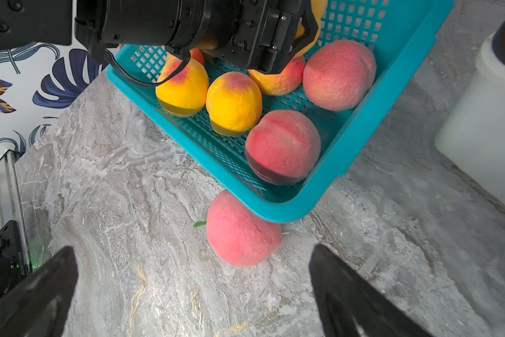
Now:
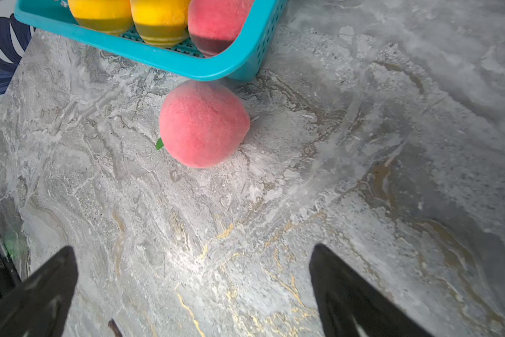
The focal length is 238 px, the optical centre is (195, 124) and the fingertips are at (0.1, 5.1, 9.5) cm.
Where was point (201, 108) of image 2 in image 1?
[248, 224]
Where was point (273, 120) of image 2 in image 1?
[300, 241]
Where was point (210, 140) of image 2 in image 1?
[248, 252]
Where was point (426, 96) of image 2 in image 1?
[435, 277]
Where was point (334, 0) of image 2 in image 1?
[371, 158]
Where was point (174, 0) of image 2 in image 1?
[242, 113]
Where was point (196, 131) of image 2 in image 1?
[240, 242]
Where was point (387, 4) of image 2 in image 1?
[415, 182]
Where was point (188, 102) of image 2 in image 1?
[238, 214]
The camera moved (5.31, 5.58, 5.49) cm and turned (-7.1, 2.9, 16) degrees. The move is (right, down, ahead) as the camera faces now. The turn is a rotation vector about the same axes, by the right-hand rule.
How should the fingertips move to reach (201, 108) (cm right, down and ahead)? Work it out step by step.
Match in image 1: (248, 224)
Lens distortion: small, but non-square pixels can throw off triangulation
Estimated depth ≈ 18.5 cm
Right of the camera ≈ 0.4 cm
Down from the camera ≈ -1.1 cm
Offset = (right, down, depth) − fingertips = (0.4, -1.1, 18.5) − (0.1, 5.1, 9.5) = (0.3, -6.2, 9.0) cm
Between the fingers? no
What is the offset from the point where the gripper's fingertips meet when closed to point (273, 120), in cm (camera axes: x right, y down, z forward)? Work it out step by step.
Match in image 1: (300, 241)
Lens distortion: small, but non-square pixels can throw off triangulation
Estimated depth ≈ 22.3 cm
Right of the camera = (x − centre x) × depth / focal length = (273 − 195) × 22.3 / 238 = 7.3 cm
Down from the camera = (y − centre y) × depth / focal length = (120 − 124) × 22.3 / 238 = -0.4 cm
Offset = (right, down, depth) − fingertips = (7.3, -0.4, 22.3) − (0.1, 5.1, 9.5) = (7.2, -5.5, 12.8) cm
Between the fingers? no
